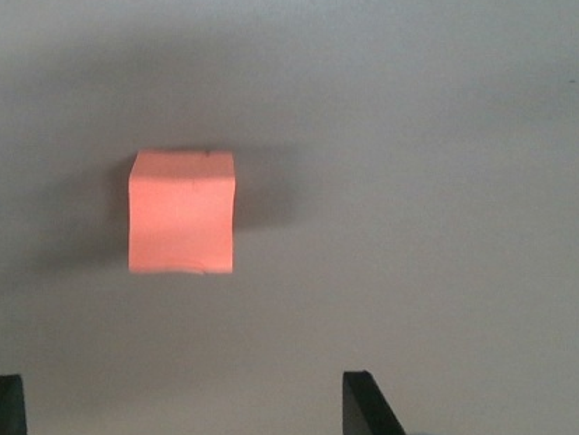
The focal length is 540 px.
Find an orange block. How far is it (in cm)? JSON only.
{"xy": [181, 189], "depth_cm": 32.3}
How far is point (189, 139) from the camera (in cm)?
37.0
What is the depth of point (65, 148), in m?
0.370
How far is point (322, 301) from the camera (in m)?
0.413
